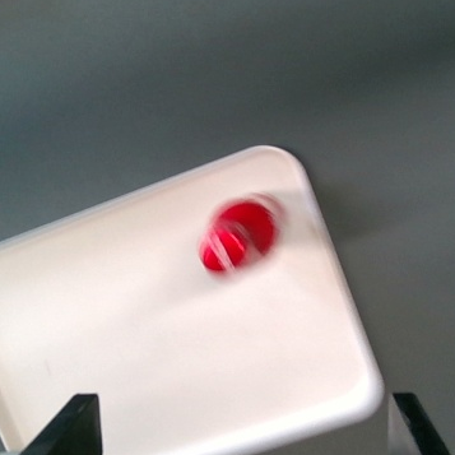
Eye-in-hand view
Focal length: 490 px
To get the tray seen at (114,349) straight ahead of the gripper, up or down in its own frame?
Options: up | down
down
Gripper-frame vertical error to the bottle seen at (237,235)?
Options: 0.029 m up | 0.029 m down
0.029 m up
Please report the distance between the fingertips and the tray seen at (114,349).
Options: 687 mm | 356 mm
356 mm
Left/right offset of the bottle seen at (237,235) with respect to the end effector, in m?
0.014 m left
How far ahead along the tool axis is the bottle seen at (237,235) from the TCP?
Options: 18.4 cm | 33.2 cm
18.4 cm
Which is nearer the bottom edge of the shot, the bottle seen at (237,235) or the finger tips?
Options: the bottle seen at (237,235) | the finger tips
the finger tips
